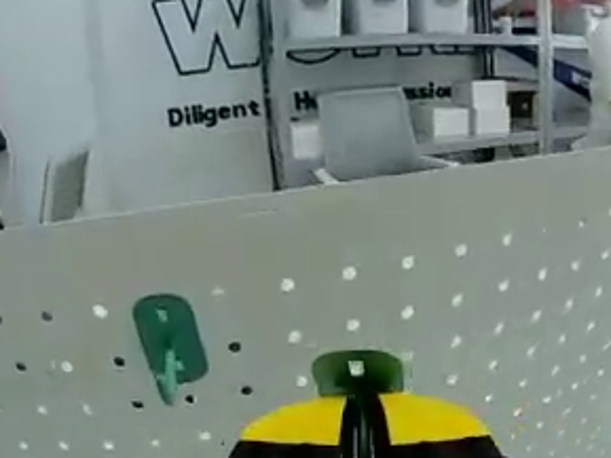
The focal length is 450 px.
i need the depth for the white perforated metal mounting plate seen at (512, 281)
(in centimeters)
I'd say 20.3 centimeters.
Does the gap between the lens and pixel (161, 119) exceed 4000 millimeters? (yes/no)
no
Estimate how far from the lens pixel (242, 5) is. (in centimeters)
227.9 centimeters or so.
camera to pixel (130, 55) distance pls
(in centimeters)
Maybe 224.3 centimeters.
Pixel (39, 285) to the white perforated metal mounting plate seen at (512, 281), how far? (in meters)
Close to 0.214 meters.
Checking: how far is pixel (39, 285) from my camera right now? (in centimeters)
15.7 centimeters from the camera.
